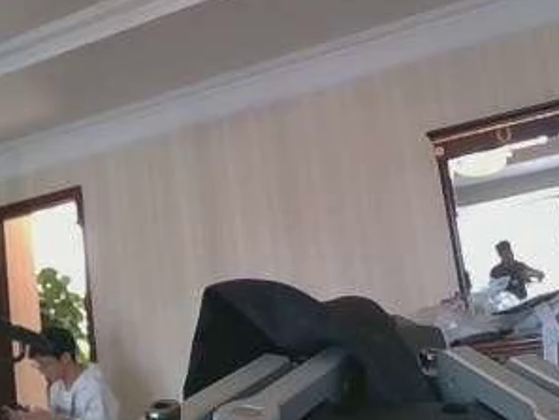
For this image, determine the depth of the surface at (68, 385). Roughly is fine. Write numbers in words.
three hundred eighty-six centimetres

Is the surface at (181, 140) set back farther from the camera than the surface at (454, 289)? True or false?
true

Estimate the distance between the camera and the surface at (194, 264). Roughly is fine. Write numbers in words.
four hundred forty centimetres

Find which of the surface at (298, 113) and the surface at (25, 159) lies farther from the camera.
the surface at (25, 159)

what is distance between the surface at (452, 292) and the surface at (68, 385)
Roughly is fine. Write numbers in words.
one hundred ninety-eight centimetres

